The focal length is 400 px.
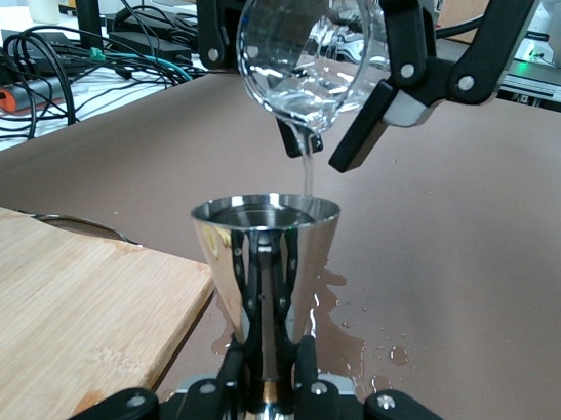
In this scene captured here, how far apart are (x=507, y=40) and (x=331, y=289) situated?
0.706 feet

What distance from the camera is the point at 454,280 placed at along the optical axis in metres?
0.348

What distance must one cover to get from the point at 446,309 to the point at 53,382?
270mm

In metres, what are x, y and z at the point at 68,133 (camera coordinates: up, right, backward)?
(0.094, -0.262, -0.499)

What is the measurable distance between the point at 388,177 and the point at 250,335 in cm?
43.6

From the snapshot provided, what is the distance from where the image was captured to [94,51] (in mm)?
723

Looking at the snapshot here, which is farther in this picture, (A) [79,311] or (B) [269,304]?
(A) [79,311]

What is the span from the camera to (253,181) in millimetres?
460

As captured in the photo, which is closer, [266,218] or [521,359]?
[266,218]

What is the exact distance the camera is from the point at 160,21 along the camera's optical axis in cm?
99.1

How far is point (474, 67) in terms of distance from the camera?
162 millimetres

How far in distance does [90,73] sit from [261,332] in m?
0.728

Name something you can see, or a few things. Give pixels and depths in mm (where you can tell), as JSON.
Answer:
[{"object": "steel jigger", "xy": [265, 265], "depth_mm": 107}, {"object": "clear glass beaker", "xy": [309, 46]}]

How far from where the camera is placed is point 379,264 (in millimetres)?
353

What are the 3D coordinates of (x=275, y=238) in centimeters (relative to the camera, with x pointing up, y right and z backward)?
(-0.7, -0.1, -10.5)

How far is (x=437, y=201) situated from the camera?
18.86 inches

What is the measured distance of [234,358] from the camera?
14.1cm

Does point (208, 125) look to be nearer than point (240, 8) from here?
No
